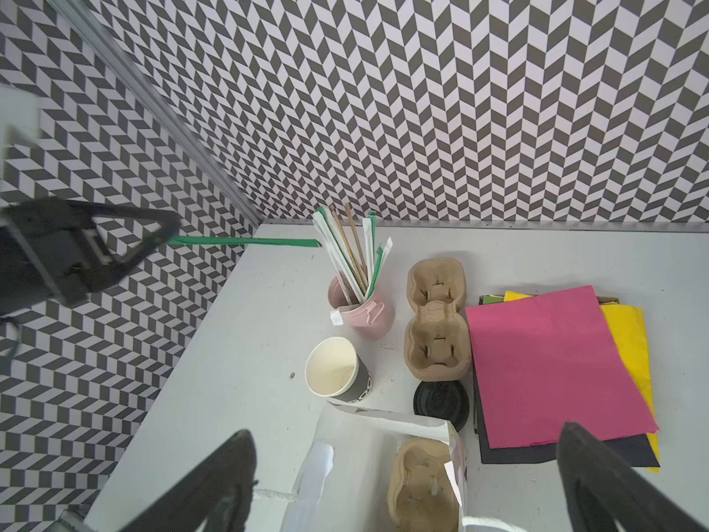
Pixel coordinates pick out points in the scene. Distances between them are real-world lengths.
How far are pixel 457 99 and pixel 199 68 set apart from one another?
475 millimetres

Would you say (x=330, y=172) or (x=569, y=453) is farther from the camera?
(x=330, y=172)

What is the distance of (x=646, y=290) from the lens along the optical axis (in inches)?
17.01

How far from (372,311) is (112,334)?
0.560 meters

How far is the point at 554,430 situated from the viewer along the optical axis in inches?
13.50

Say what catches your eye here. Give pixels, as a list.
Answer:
- green-wrapped straw (244, 240)

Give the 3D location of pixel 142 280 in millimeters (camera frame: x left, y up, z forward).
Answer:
(465, -34, 731)

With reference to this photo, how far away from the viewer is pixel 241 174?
2.661ft

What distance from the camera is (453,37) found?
410 mm

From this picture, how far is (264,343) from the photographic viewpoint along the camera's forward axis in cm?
67.7

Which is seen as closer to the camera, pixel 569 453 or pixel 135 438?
pixel 569 453

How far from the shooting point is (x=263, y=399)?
601 millimetres

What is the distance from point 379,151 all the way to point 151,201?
53.3 cm

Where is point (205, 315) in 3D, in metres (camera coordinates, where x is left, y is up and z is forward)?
(0.391, -0.129, 0.859)

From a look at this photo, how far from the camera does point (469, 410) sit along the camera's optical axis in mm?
435

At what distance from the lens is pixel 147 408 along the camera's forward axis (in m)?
0.747

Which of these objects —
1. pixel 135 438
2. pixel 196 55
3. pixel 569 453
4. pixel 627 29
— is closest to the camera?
pixel 569 453

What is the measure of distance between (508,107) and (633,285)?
34.5cm
